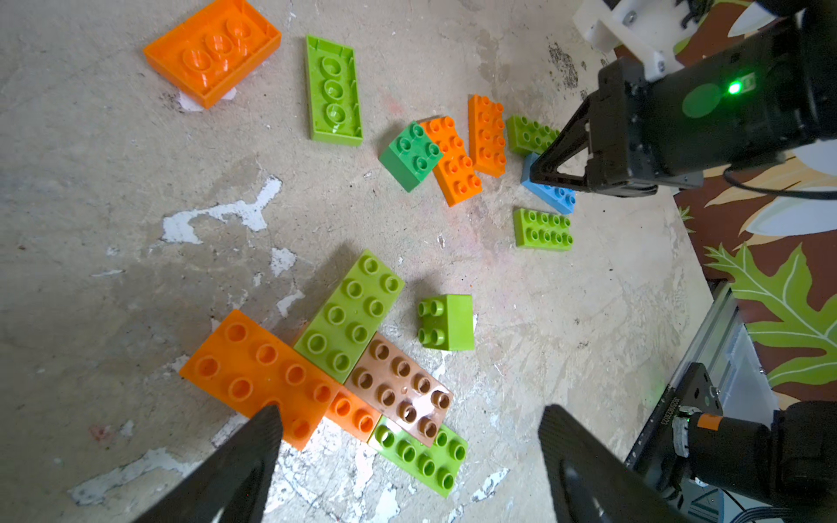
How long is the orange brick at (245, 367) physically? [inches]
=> about 2.5 inches
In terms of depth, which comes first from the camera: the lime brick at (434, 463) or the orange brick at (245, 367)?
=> the orange brick
